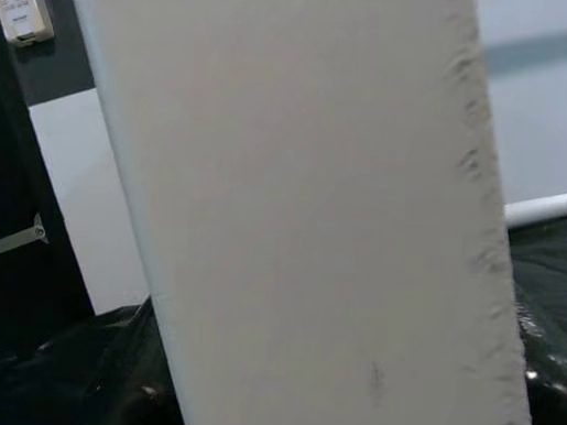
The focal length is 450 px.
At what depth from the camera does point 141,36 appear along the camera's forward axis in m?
0.048

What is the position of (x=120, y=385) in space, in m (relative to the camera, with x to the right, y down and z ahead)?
(-0.022, 0.024, 0.061)

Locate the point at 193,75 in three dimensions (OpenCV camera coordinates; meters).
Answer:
(-0.010, -0.015, 0.049)

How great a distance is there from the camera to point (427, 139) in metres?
0.051

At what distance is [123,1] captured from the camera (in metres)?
0.047

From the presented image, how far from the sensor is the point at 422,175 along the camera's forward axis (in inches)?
2.06

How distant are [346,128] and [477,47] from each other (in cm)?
1.7

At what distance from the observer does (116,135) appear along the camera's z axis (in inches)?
2.07

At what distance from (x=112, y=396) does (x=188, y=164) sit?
0.111ft

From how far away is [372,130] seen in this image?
0.051 metres

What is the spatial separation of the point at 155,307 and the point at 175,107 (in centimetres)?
2.5

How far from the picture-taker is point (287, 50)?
0.048 m

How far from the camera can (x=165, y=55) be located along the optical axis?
1.90 inches

